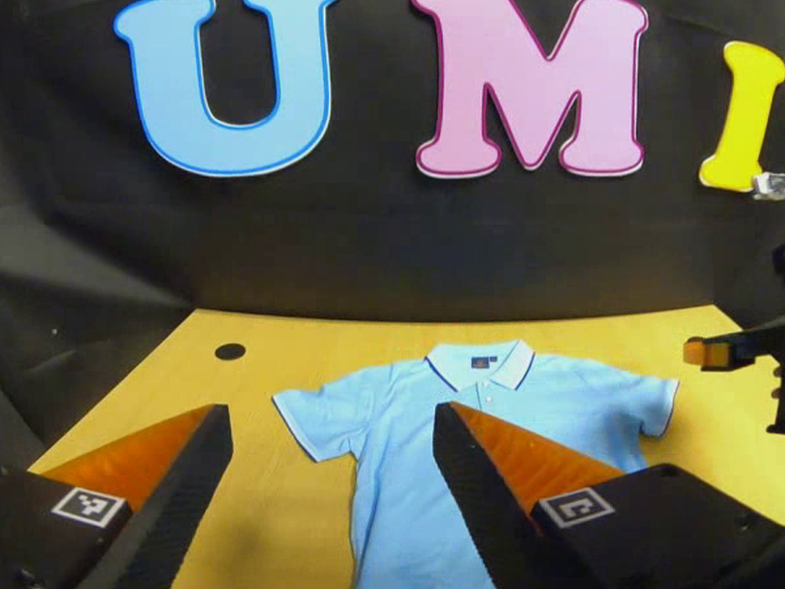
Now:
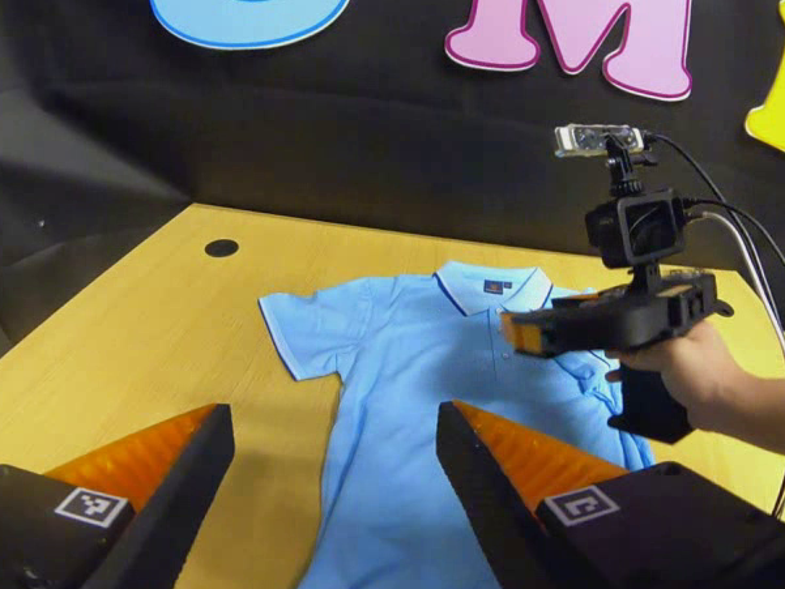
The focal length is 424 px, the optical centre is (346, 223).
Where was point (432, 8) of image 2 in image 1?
[403, 122]
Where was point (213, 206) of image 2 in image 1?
[216, 312]
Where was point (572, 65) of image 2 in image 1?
[531, 161]
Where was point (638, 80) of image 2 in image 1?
[592, 162]
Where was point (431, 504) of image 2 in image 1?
[448, 543]
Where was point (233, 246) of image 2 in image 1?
[240, 349]
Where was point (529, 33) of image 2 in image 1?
[490, 137]
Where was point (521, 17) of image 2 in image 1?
[482, 123]
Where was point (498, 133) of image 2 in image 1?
[471, 231]
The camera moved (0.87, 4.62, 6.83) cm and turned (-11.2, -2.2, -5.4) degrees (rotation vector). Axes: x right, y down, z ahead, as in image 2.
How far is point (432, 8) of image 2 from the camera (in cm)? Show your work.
Same point in image 1: (403, 122)
Lens distortion: too large to triangulate
Depth ≈ 41.9 cm
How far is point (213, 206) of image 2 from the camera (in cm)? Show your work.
Same point in image 1: (216, 312)
Lens distortion: too large to triangulate
Depth ≈ 73.8 cm
